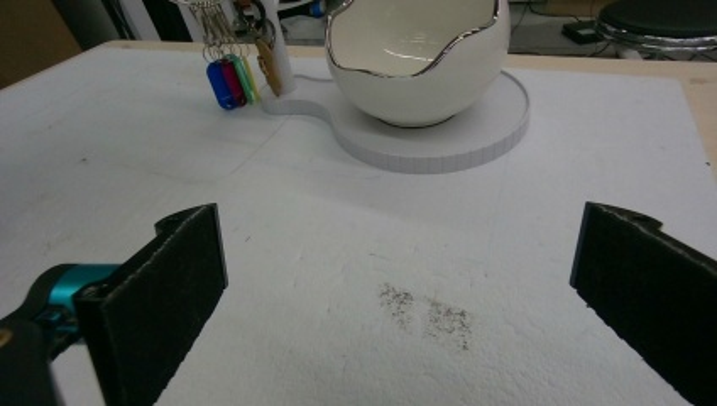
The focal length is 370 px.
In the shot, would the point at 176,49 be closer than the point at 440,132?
No

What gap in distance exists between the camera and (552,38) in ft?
6.221

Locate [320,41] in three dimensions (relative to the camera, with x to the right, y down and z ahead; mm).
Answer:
(-242, -1028, 2345)

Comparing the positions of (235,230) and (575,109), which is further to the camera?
(575,109)

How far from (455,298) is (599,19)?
1069 mm

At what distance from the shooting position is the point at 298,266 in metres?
0.222

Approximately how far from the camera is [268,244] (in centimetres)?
23.8

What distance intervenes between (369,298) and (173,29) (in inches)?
57.12

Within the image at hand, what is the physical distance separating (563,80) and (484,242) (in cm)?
22.0

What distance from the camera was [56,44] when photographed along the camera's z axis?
5.134 ft

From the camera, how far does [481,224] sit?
0.750 feet

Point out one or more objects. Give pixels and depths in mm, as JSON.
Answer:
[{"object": "tan fob", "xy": [269, 65], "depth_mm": 341}, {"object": "white foam sheet", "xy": [339, 254], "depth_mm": 225}, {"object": "bowl", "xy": [418, 58], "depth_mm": 318}]

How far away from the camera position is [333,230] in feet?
0.785

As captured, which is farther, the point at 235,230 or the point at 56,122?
the point at 56,122

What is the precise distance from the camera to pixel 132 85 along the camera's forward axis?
1.540 feet

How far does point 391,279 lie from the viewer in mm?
207

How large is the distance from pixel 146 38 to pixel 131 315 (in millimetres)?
1583

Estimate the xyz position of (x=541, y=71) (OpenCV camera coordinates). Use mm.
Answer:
(180, -128, 357)
